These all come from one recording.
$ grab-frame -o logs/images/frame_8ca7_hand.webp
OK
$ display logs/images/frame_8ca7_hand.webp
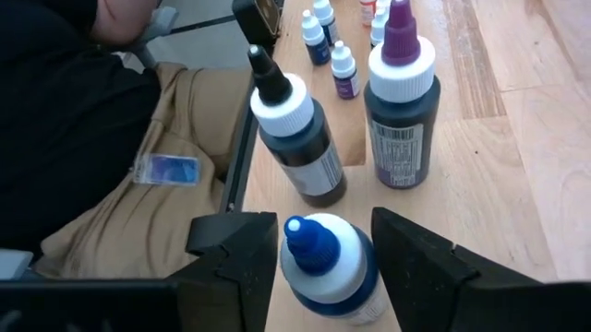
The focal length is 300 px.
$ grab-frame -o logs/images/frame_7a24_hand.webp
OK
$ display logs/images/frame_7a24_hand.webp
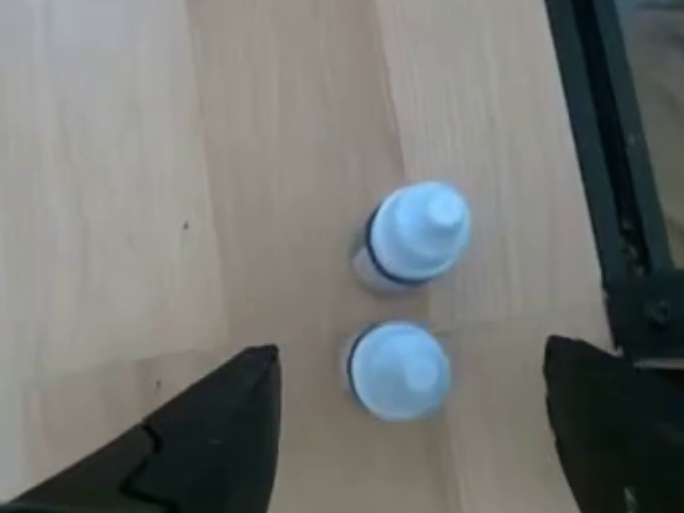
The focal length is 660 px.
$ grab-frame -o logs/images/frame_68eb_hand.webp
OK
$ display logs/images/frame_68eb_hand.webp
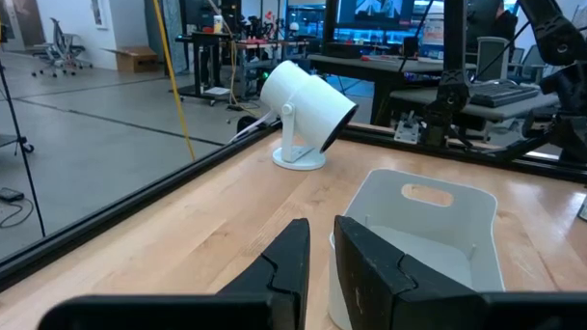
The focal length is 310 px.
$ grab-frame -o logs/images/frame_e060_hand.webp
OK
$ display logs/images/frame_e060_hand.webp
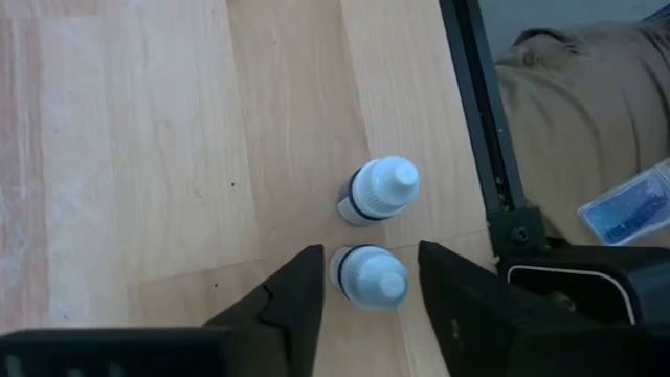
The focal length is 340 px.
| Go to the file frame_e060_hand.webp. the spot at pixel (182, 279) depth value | 11.6 centimetres. |
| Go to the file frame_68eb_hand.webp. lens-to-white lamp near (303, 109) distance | 53.0 centimetres. |
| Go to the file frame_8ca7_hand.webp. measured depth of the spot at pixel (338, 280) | 8.8 centimetres. |
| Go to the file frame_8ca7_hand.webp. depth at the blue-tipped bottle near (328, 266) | 8.7 centimetres. |
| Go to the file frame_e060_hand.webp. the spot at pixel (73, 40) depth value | 12.2 centimetres. |
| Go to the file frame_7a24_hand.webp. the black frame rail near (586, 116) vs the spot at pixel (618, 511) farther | The black frame rail near (586, 116). |
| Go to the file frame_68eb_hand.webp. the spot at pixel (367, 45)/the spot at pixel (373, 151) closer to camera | The spot at pixel (373, 151). |
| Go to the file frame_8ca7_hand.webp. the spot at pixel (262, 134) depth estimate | 14.6 centimetres. |
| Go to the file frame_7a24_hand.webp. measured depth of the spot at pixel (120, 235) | 14.9 centimetres. |
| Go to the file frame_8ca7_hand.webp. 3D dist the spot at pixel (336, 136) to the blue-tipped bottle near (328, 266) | 15.7 centimetres. |
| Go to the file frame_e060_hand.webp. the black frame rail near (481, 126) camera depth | 14.5 centimetres. |
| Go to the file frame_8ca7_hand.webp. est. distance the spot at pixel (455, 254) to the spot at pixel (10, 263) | 64.5 centimetres. |
